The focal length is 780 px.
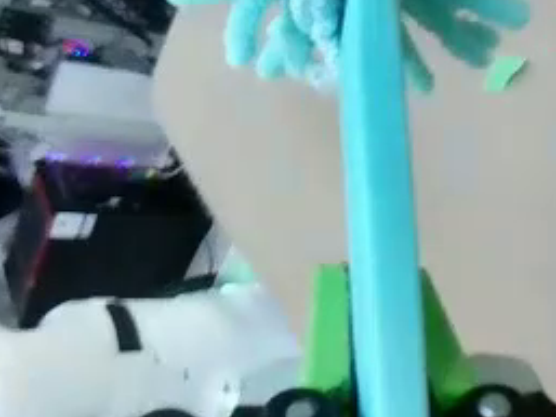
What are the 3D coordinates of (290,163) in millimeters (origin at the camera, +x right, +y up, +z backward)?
(10, 35, -594)

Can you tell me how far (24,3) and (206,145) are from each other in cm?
153.4

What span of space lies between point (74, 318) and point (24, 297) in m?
1.591

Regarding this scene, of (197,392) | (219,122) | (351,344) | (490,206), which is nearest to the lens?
(351,344)

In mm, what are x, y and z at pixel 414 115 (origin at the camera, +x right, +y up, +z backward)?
(87, 59, -490)

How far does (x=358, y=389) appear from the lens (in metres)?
0.126

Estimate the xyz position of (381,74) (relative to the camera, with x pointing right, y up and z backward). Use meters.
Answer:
(0.018, 0.023, -0.130)

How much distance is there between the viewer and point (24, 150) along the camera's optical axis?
2.293 m

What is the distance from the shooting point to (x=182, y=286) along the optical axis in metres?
2.367

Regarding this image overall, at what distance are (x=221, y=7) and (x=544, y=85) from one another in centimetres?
35.7

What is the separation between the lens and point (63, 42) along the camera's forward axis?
2137 millimetres

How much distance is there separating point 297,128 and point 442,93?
147 mm

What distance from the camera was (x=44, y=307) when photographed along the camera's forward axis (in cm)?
217.9

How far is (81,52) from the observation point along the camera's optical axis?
218.5 cm

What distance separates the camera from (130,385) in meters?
0.685

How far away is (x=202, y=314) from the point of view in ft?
2.463

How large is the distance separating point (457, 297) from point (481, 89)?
0.126 m

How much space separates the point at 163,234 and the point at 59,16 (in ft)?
2.244

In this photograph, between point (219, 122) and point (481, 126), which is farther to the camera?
point (219, 122)

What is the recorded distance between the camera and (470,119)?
453 mm

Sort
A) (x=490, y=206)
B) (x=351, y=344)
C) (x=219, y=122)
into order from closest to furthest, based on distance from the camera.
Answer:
(x=351, y=344) < (x=490, y=206) < (x=219, y=122)

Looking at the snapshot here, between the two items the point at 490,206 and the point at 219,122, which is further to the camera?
the point at 219,122
